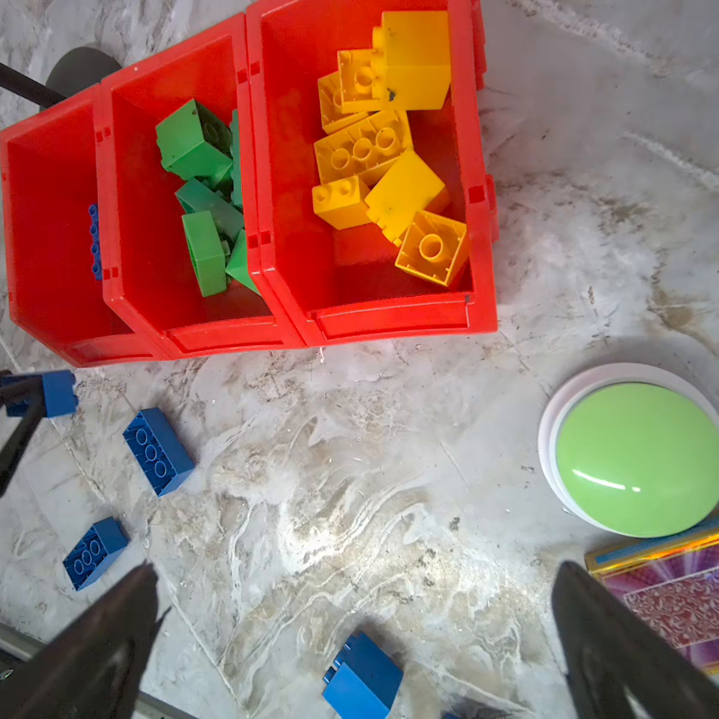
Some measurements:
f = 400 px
1. Give the horizontal offset in the image from the fingertips to the square blue lego at column 150, row 438.
173 mm left
2. To aim at the square green lego at column 194, row 138, must I shift up or down in what my camera sees?
Up
3. Still short of the square blue lego at column 150, row 438 after the jaws advance 510 mm straight ahead?
No
4. Along the gripper's forward direction, how far do the fingertips have left to the square green lego at column 194, row 138?
252 mm
5. Looking down from my wrist, is the square green lego at column 194, row 138 off to my left?
Yes
